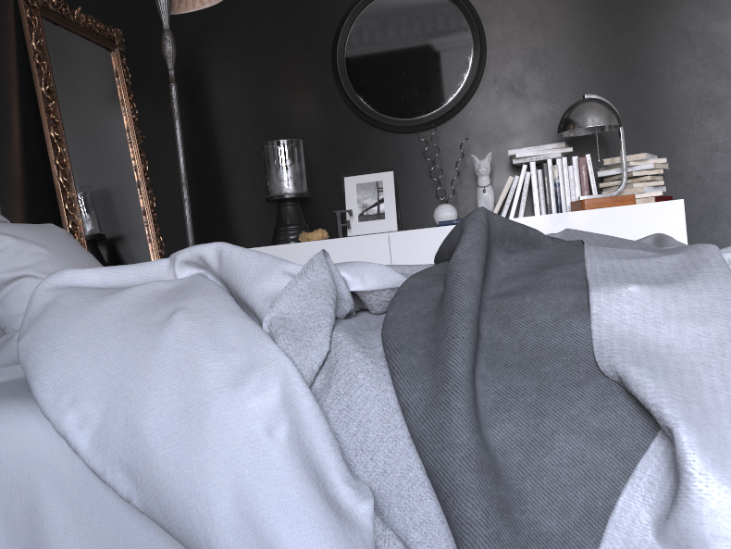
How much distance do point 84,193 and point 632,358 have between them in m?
3.39

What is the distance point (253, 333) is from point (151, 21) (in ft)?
14.7

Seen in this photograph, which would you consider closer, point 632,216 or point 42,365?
point 42,365

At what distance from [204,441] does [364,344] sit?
0.28m

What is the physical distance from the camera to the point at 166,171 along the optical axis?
204 inches

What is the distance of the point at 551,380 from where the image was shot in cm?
105

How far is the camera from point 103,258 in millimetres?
3969

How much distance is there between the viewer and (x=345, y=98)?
5.00 meters

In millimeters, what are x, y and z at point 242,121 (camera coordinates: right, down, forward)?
(-772, -959, 5156)

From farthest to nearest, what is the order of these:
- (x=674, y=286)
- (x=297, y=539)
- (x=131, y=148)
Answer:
(x=131, y=148), (x=674, y=286), (x=297, y=539)

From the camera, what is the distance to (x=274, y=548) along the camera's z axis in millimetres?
1000

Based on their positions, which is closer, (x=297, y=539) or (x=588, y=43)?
(x=297, y=539)

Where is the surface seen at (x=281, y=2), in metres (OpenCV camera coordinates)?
(-0.52, -1.68, 5.09)

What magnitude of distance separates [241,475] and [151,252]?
363 cm

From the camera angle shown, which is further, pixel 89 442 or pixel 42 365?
pixel 42 365

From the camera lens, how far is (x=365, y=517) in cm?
94

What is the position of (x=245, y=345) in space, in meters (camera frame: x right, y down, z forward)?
(-0.18, 0.11, 1.24)

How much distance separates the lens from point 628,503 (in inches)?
36.5

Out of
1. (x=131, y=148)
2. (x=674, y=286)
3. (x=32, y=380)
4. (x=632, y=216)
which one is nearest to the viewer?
(x=674, y=286)

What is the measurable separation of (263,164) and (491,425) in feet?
13.3

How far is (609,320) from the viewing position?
1.09m

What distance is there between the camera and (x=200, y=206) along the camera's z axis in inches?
206

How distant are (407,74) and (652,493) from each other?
14.0 feet
